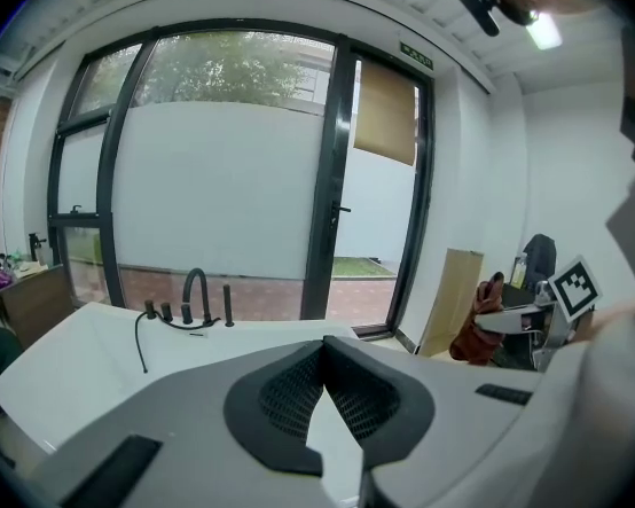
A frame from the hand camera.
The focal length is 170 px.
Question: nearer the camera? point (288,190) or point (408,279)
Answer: point (288,190)

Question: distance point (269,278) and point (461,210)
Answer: 1.54 m

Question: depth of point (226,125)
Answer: 0.92 m

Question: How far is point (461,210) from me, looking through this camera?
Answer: 1.08 m

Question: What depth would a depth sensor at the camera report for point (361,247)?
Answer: 1.33 m

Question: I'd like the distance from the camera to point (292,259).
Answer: 1.24 m

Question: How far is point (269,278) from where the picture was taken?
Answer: 1.24 m

